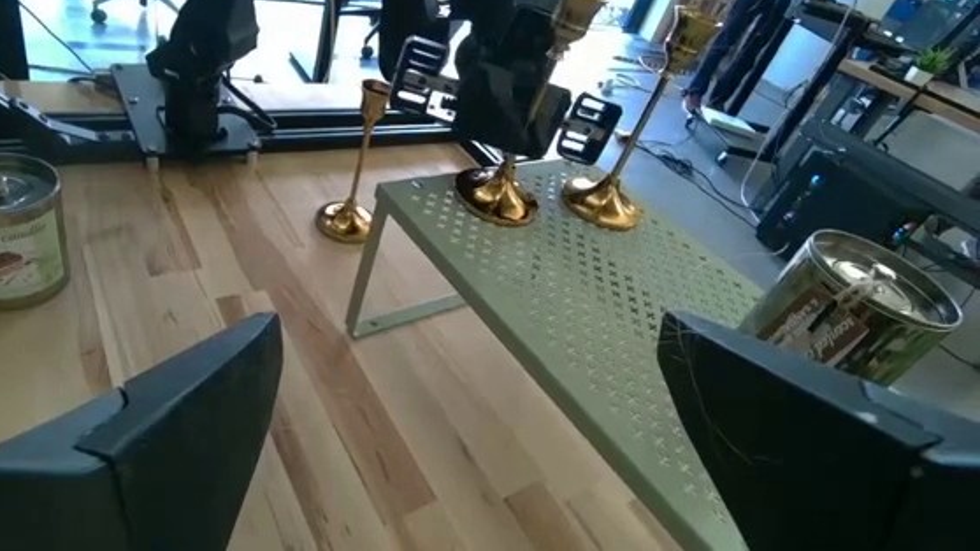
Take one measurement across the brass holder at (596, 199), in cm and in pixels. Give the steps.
Actual span ~ 16.4 cm
Edge pixels: (593, 221), (698, 11)
Span in pixels = sqrt((698 - 593)**2 + (221 - 11)**2) = 235 px
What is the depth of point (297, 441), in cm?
40.4
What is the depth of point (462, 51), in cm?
48.9
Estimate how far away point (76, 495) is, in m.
0.052
